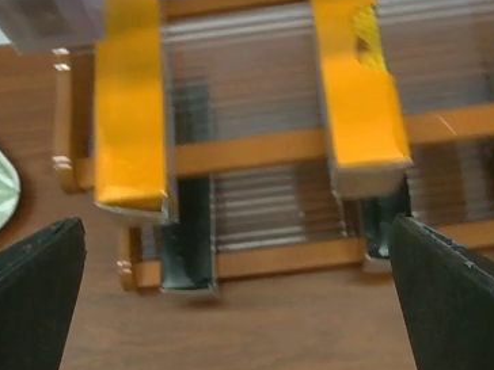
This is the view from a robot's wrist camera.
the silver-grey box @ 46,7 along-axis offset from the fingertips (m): 0.09
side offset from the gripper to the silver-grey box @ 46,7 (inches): 3 left
